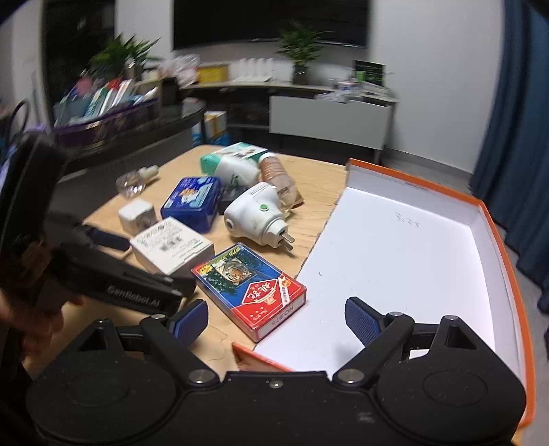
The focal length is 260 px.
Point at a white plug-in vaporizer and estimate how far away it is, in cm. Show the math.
Pixel: (254, 215)
Edge pixels: (230, 232), (282, 213)
Apparent size = √((282 − 230)² + (232 − 213)²) = 55 px
Physical size ≈ 5.8 cm
Distance from the camera = focal length × physical size / apparent size = 260 × 5.8 / 55 = 27.4 cm
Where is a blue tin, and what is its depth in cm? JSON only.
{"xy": [191, 203], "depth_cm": 28.1}
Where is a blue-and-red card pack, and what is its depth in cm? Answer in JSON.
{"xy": [254, 293], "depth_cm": 19.8}
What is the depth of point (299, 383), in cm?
5.4
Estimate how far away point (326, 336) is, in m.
0.198
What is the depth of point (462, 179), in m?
1.458
